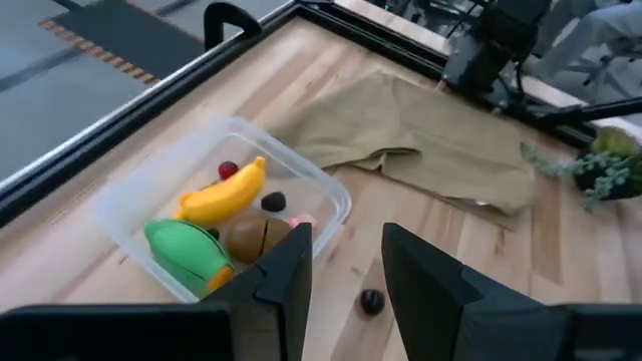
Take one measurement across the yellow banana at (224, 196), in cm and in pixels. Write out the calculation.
Physical size ≈ 9.2 cm
Edge pixels: (182, 218), (265, 176)
Size in pixels = √((265 − 182)² + (218 − 176)²) = 93 px
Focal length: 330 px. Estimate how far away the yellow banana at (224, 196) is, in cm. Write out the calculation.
Depth = focal length × physical size / size in pixels = 330 × 9.2 / 93 = 32.6 cm
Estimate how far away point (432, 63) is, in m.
0.61
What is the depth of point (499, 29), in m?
0.51
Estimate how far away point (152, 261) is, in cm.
30.1
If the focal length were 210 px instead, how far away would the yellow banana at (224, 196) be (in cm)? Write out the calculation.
Depth = focal length × physical size / size in pixels = 210 × 9.2 / 93 = 20.8 cm
